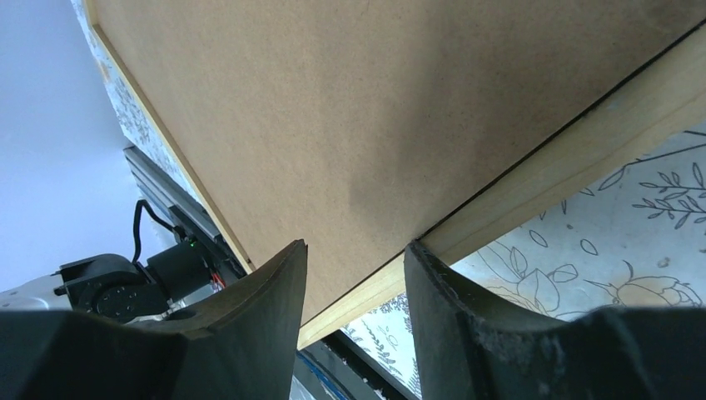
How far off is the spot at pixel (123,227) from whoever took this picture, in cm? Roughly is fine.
68cm, roughly.
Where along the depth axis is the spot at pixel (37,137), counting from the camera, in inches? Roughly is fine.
Estimated at 21in.
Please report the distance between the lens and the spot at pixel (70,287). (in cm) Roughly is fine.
35cm or so.
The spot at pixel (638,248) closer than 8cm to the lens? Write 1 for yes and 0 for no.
0
